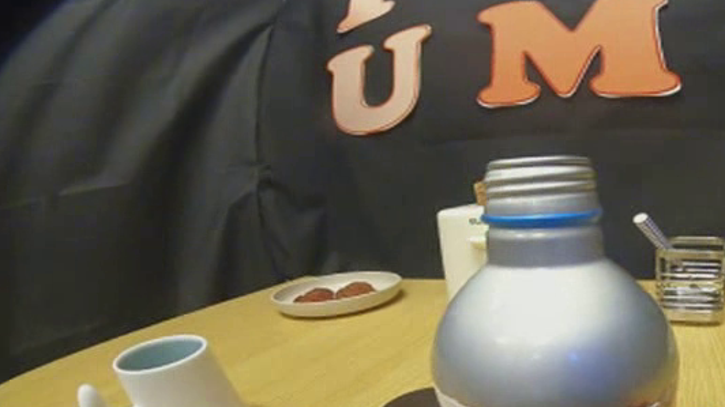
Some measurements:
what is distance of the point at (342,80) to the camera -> 107.8 centimeters.
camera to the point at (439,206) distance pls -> 92.2 centimeters.
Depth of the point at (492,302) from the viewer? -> 10.8 centimeters.
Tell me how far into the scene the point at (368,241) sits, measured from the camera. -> 105.8 centimeters.
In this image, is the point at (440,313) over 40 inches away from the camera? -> No.
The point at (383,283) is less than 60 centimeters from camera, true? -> No.
